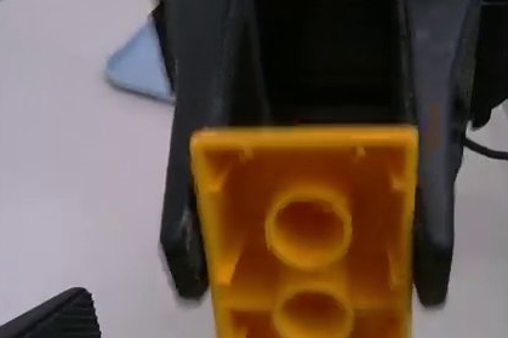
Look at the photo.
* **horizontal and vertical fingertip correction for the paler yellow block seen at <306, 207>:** 0 centimeters left, then 3 centimeters up
